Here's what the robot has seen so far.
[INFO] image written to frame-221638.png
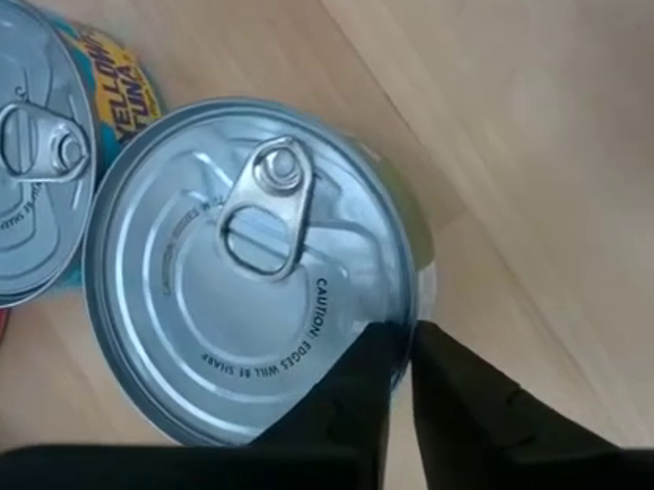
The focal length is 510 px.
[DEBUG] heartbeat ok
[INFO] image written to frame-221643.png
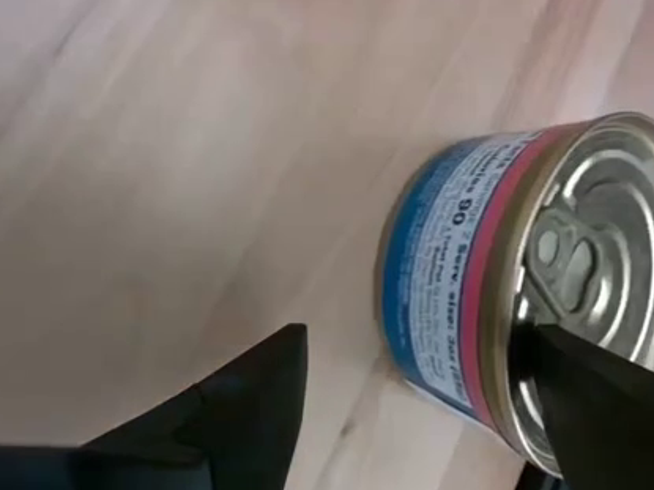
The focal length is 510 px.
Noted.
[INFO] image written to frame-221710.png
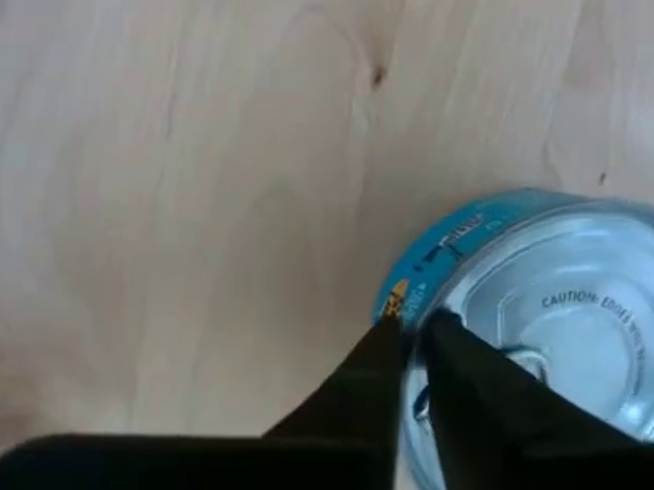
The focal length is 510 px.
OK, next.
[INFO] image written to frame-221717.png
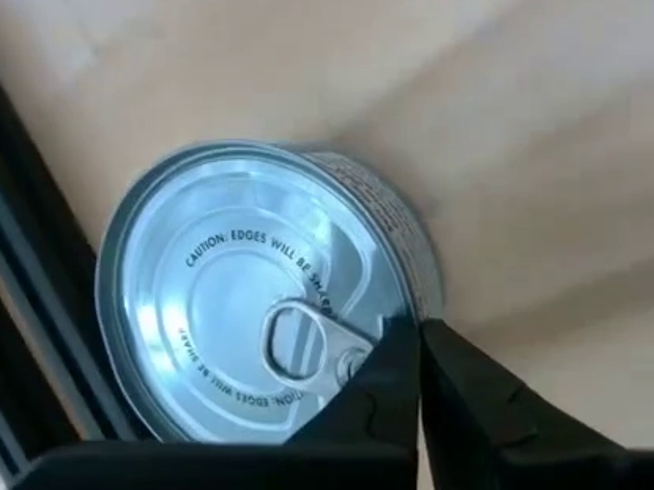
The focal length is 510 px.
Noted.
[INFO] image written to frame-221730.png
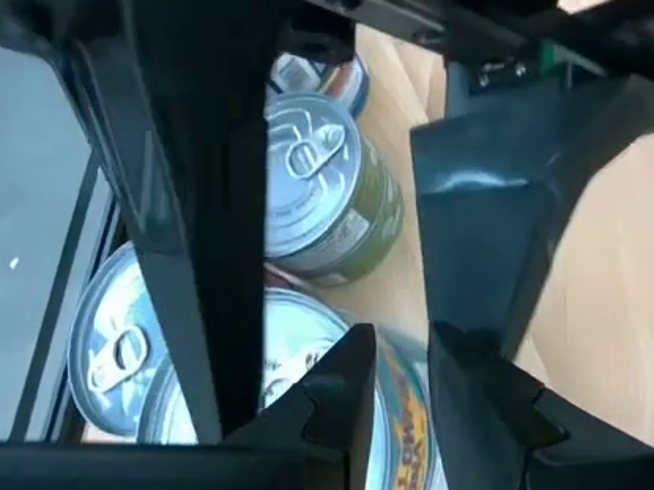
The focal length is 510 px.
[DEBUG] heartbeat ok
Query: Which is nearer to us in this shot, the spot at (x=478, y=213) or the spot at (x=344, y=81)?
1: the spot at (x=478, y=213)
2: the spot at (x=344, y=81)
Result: 1
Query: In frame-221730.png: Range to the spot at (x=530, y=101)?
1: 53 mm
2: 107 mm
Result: 2
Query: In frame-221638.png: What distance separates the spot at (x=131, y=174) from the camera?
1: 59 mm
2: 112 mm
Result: 2
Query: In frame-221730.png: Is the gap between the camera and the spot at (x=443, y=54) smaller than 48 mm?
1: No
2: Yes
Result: 1
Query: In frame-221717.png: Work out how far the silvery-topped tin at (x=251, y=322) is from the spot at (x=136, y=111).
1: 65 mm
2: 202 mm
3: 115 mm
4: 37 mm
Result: 1
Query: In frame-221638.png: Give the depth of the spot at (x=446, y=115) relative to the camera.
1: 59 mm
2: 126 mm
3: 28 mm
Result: 2
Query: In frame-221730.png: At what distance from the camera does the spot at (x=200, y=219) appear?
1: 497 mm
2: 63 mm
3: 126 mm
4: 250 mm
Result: 2
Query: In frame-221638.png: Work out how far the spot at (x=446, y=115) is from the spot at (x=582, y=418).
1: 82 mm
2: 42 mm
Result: 1
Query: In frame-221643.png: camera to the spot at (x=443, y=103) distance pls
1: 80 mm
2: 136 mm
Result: 2
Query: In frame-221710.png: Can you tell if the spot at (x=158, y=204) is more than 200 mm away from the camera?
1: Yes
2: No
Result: 2
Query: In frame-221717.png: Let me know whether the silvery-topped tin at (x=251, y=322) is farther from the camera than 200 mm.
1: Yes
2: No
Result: 2
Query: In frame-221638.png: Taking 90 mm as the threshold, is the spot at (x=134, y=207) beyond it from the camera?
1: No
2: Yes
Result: 2
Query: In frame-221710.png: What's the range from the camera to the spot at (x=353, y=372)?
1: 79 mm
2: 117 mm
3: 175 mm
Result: 1
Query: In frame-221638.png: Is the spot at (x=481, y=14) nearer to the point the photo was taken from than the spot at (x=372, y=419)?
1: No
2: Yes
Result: 1
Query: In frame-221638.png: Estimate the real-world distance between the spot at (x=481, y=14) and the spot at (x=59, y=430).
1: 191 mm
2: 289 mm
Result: 1
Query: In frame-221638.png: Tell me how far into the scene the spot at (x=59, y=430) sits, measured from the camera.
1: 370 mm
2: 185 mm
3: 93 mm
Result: 2
